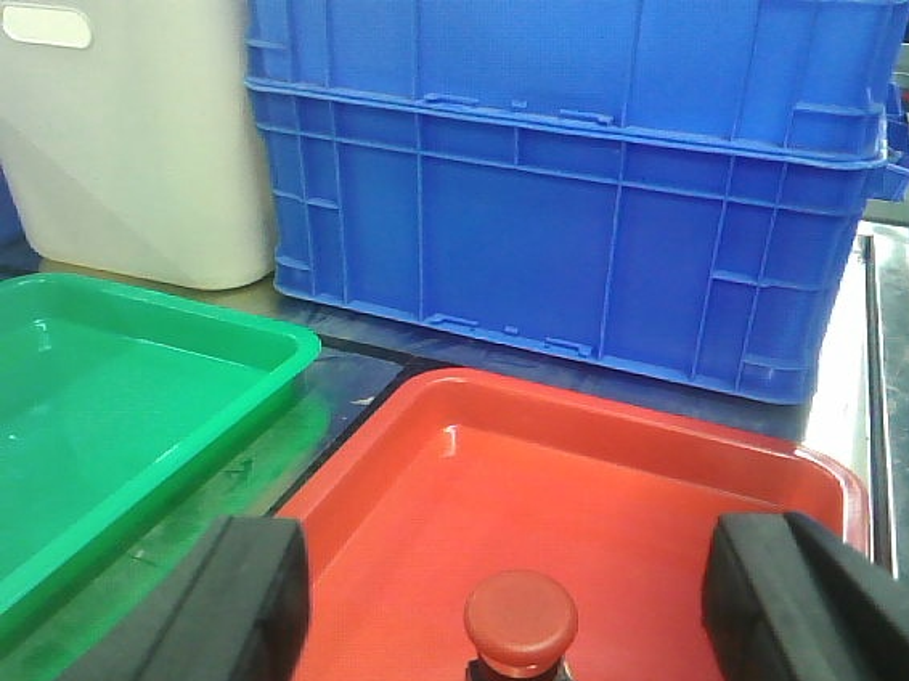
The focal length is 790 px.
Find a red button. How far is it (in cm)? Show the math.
Location: (519, 614)
Edges: (482, 582), (558, 658)
Apparent size = √((558 − 482)² + (658 − 582)²) = 107 px
Physical size ≈ 3.6 cm
Depth = focal length × physical size / apparent size = 790 × 3.6 / 107 = 26.6 cm
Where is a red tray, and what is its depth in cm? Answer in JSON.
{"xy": [479, 474], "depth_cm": 44.9}
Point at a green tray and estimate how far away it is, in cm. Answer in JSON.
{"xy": [134, 386], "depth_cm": 51.9}
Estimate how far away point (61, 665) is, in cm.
33.3
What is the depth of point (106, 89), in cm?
55.9
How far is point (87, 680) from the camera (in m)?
0.077
